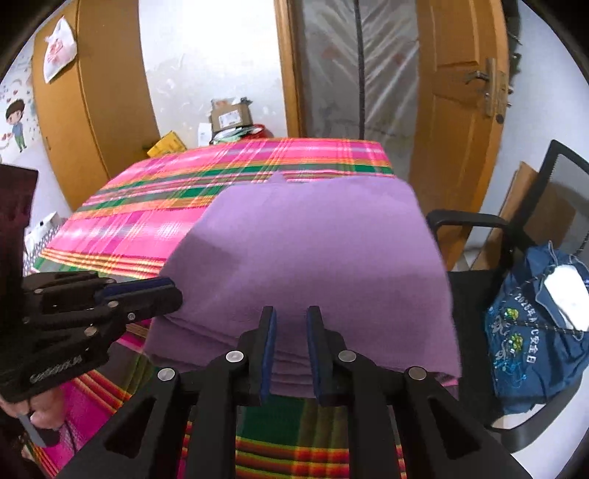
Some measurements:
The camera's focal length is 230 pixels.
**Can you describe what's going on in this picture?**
A black gripper reaches toward a folded purple cloth item on a table with a colourful plaid covering, with a black chair holding a blue bag and an open wooden door in the room behind.

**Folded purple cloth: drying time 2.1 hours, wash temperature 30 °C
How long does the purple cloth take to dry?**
The purple cloth takes 2.1 hours to dry.

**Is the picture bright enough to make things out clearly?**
Yes, the scene is well lit and most things are easy to make out.

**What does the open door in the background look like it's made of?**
The door looks like it's made of wood.

**Give the depth of the spot at pixel 379,129 relative to the camera.**
52.9 in

